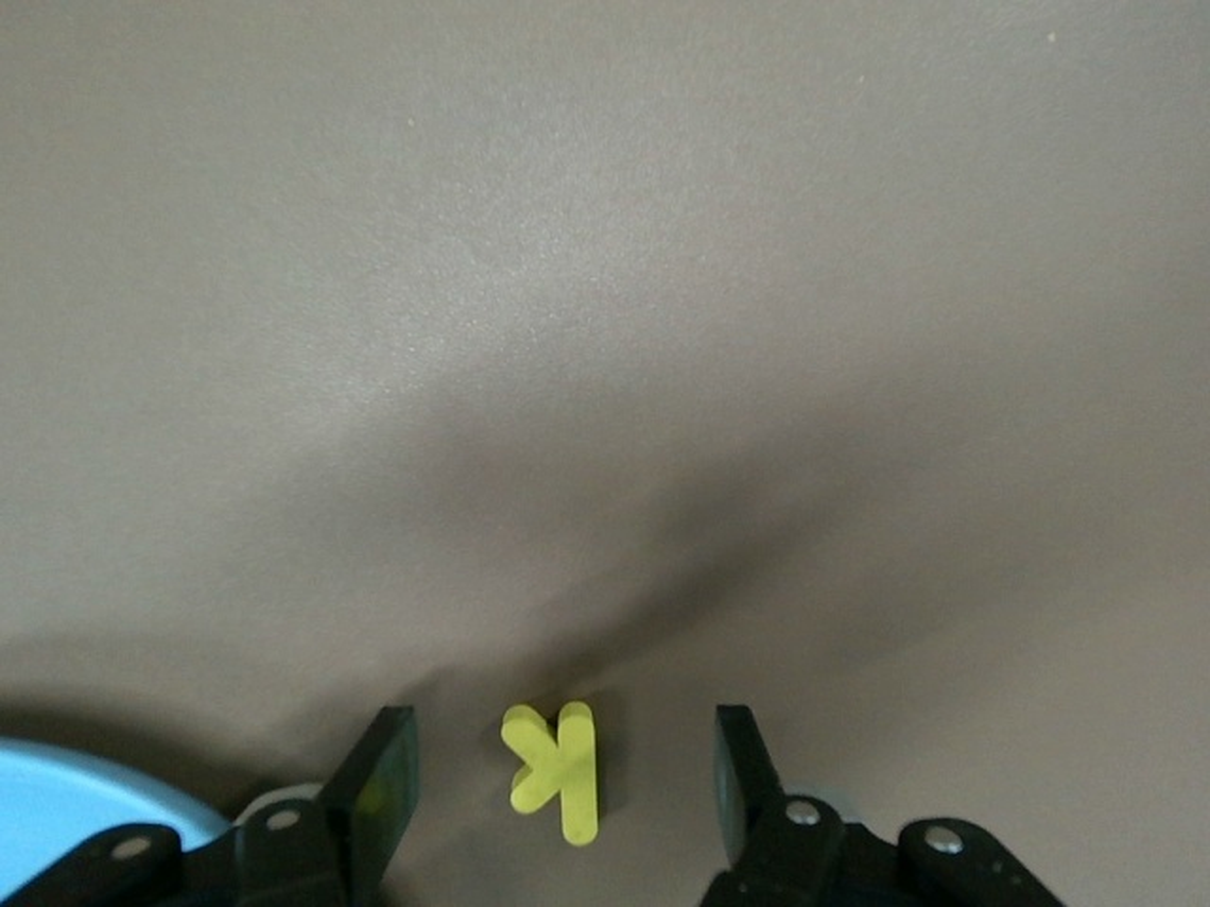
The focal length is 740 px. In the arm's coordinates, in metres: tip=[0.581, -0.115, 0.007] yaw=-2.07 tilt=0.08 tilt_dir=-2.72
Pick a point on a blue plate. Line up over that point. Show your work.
Blue plate: pixel (61, 794)
Where the gripper would land: (565, 715)
Gap right in the picture ≈ -0.112 m
Gap up in the picture ≈ -0.009 m
Picture right, in the arm's axes = (cos(yaw), sin(yaw)) = (cos(-2.07), sin(-2.07)) = (-0.479, -0.878)
Picture up, in the arm's axes = (-sin(yaw), cos(yaw)) = (0.878, -0.479)
Move = gap right × picture right + gap up × picture up = -0.112 × (-0.479, -0.878) + (-0.009) × (0.878, -0.479) = (0.046, 0.103) m
Target = tip + move = (0.581, -0.115) + (0.046, 0.103) = (0.627, -0.012) m
Length of the move = √(0.046² + 0.103²) = 0.113 m
Already lined up (within 0.02 m)? 0.113 ≥ 0.02, so no
